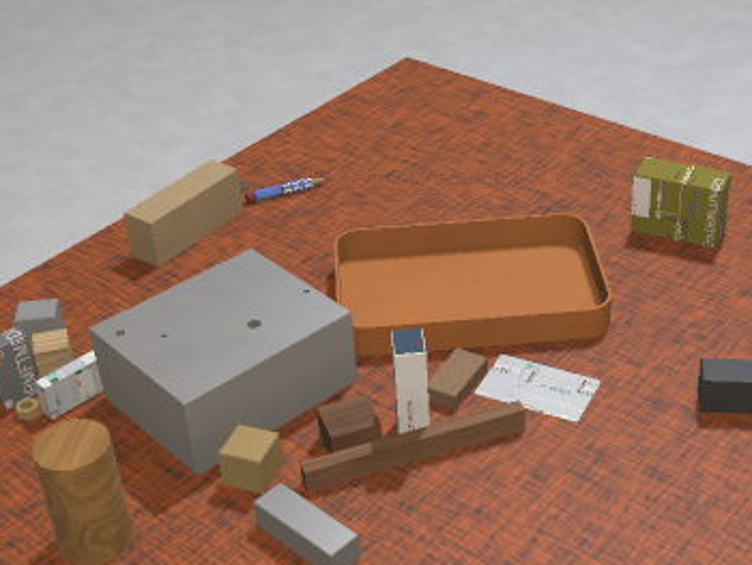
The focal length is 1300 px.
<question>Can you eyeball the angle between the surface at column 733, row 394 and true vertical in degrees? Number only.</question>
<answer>0</answer>
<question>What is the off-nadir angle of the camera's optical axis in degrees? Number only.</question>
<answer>55</answer>
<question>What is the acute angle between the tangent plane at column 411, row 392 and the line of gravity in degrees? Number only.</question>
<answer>0</answer>
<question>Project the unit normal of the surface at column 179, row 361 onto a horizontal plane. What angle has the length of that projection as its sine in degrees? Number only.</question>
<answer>0</answer>
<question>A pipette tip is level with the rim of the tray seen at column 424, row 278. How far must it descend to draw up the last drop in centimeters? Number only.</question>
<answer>3</answer>
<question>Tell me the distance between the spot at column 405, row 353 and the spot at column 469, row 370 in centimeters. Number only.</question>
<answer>11</answer>
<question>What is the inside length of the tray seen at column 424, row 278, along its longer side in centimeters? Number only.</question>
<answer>22</answer>
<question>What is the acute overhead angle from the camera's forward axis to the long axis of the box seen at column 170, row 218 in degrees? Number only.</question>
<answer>40</answer>
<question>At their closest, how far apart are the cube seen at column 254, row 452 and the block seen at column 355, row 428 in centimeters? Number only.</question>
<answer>3</answer>
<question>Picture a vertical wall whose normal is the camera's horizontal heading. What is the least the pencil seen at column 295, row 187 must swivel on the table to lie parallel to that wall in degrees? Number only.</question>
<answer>21</answer>
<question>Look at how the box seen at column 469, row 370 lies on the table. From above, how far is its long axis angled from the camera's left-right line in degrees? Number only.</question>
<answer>59</answer>
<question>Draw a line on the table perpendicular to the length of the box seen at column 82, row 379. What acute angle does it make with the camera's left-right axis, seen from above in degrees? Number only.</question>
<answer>48</answer>
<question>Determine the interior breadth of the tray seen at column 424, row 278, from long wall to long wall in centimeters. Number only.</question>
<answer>14</answer>
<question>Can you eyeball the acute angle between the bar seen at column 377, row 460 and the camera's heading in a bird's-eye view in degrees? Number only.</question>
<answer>73</answer>
